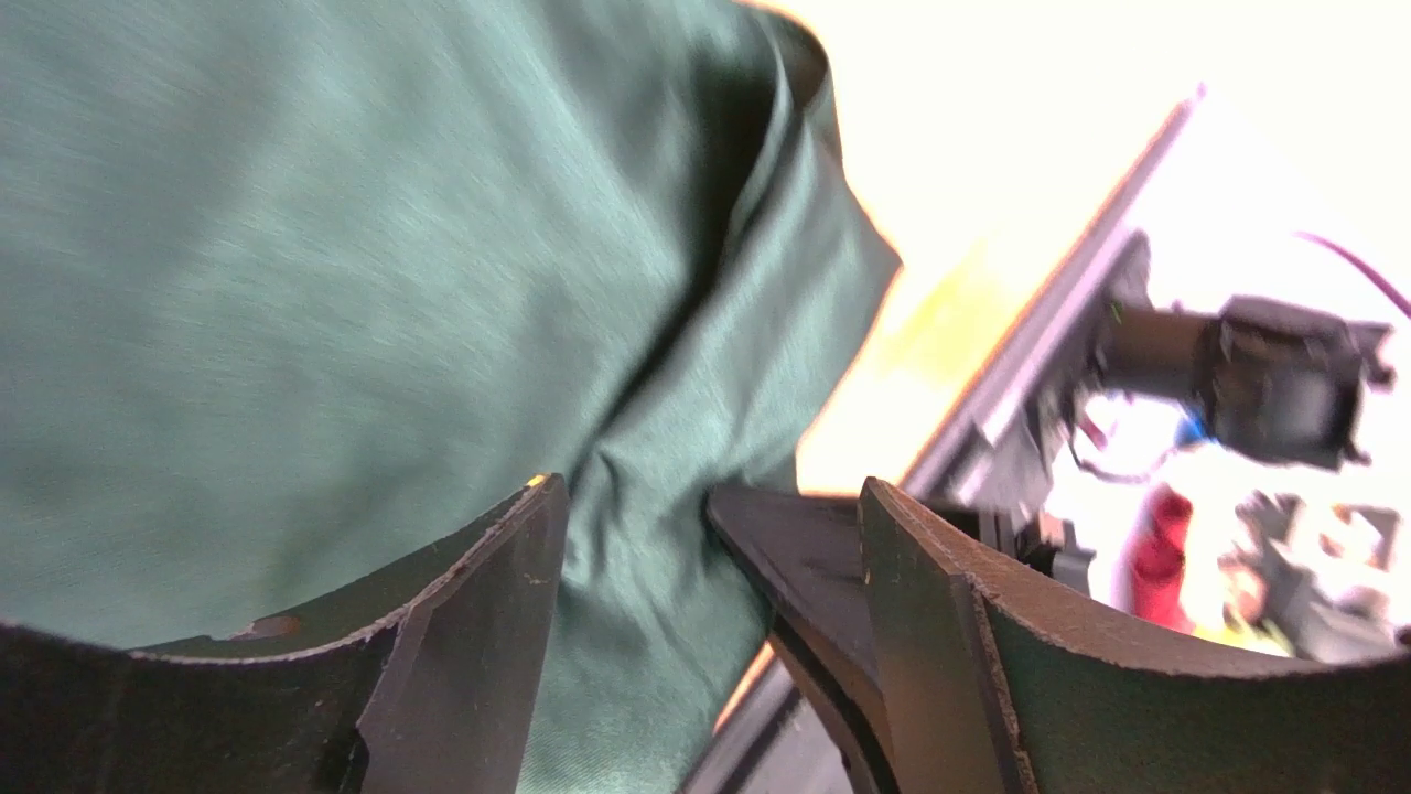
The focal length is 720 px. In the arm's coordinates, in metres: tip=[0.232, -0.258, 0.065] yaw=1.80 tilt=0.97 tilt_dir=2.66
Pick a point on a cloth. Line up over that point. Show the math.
Cloth: at (443, 246)
Spot straight below the gripper: (563, 441)
Gap right in the picture ≈ -0.030 m
Gap up in the picture ≈ 0.050 m
Picture right, in the arm's axes = (cos(yaw), sin(yaw)) = (cos(1.80), sin(1.80)) = (-0.227, 0.974)
Picture up, in the arm's axes = (-sin(yaw), cos(yaw)) = (-0.974, -0.227)
Move = gap right * picture right + gap up * picture up = -0.030 * (-0.227, 0.974) + 0.050 * (-0.974, -0.227) = (-0.042, -0.041) m
Goal = tip + move = (0.232, -0.258) + (-0.042, -0.041) = (0.190, -0.299) m
Length of the move = sqrt((-0.042)^2 + (-0.041)^2) = 0.059 m
Lined up to begin with (within 0.02 m)? 0.059 >= 0.02, so no
